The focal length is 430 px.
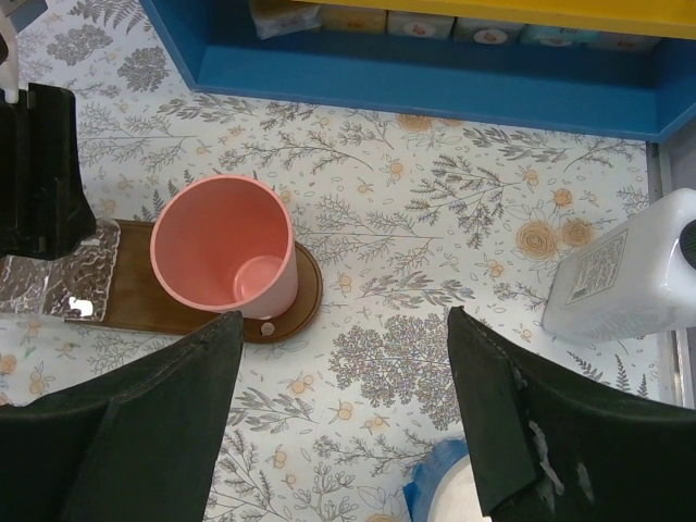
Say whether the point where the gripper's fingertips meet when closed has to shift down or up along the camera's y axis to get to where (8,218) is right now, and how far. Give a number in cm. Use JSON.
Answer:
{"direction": "up", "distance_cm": 4.5}

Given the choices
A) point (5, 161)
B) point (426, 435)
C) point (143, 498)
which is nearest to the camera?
point (143, 498)

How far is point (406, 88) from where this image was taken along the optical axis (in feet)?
1.495

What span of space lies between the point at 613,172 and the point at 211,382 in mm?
463

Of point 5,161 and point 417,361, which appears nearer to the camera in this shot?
point 5,161

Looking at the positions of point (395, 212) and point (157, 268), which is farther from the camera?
point (395, 212)

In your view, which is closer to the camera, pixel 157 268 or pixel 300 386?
pixel 157 268

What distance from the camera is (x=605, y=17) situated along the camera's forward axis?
1.040ft

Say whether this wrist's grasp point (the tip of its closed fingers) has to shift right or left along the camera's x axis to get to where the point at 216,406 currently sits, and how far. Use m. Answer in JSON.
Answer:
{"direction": "left", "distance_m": 0.036}

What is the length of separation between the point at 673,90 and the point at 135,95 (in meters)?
0.564

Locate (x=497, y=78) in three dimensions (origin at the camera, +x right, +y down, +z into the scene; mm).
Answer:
(160, -201, 457)

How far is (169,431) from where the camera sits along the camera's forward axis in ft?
0.295

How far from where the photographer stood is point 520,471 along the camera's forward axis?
0.087 metres

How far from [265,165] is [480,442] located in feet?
1.259

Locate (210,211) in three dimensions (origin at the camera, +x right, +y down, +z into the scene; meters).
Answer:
(-0.096, -0.038, 0.297)

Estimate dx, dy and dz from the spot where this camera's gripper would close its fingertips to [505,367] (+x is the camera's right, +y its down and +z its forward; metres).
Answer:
(0.037, 0.004, -0.053)

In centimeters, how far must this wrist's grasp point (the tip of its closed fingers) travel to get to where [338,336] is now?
25.0

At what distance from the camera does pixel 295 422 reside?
1.232 ft

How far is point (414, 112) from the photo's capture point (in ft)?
1.489

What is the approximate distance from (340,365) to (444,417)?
101mm

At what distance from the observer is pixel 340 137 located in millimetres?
452

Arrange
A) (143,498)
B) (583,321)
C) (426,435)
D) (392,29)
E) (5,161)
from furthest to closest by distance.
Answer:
(392,29) > (426,435) > (583,321) > (5,161) > (143,498)

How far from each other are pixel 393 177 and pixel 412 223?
2.10 inches

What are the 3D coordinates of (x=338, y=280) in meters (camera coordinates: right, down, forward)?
(-0.009, 0.014, 0.410)

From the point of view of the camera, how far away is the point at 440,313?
0.399 meters

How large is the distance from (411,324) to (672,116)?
33.0cm

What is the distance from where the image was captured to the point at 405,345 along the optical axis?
0.392m
